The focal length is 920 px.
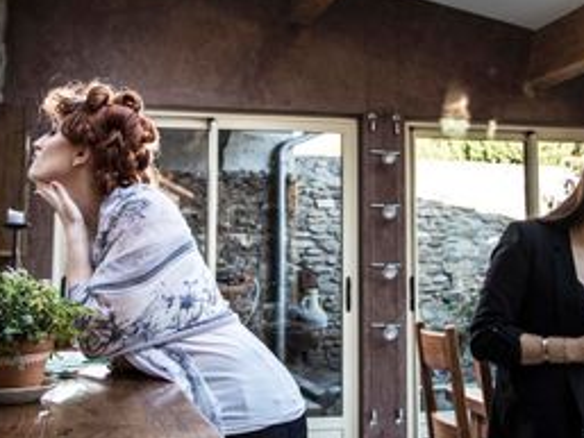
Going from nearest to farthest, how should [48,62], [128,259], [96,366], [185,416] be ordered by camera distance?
[185,416]
[128,259]
[96,366]
[48,62]

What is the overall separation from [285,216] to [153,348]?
3.74 meters

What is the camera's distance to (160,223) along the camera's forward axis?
1.85 meters

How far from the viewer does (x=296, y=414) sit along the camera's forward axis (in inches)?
74.6

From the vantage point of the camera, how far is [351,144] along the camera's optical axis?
5.62 metres

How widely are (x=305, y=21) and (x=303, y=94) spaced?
43 centimetres

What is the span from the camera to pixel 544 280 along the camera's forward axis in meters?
2.39

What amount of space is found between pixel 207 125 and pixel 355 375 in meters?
1.73

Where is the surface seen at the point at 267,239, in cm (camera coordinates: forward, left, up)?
(552, 15, -12)

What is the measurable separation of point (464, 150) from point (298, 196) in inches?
44.4

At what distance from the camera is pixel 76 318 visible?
69.5 inches

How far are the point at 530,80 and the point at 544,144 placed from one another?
1.50ft

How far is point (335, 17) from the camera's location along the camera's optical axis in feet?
18.2

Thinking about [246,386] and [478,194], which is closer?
[246,386]

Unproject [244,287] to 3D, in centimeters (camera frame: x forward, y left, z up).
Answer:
(549, 28, -40)

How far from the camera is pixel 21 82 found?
5137 mm

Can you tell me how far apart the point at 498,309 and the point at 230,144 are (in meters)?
3.31

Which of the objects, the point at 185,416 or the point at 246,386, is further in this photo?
the point at 246,386

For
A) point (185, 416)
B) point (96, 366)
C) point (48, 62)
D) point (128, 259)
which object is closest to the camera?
point (185, 416)

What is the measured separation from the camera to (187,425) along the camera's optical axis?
4.47 feet

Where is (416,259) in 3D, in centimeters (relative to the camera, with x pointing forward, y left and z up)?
(568, -78, -25)

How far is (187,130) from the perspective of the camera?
5441 mm

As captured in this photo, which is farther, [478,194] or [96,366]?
[478,194]
